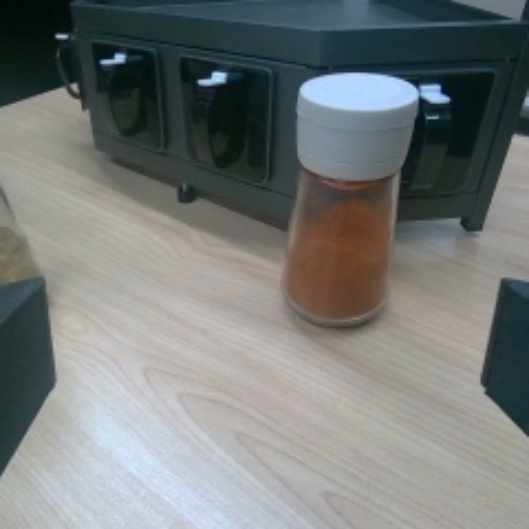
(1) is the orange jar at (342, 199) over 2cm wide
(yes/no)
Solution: Yes.
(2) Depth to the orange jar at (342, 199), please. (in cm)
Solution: Around 24.9cm.
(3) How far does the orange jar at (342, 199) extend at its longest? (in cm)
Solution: Around 14.2cm.
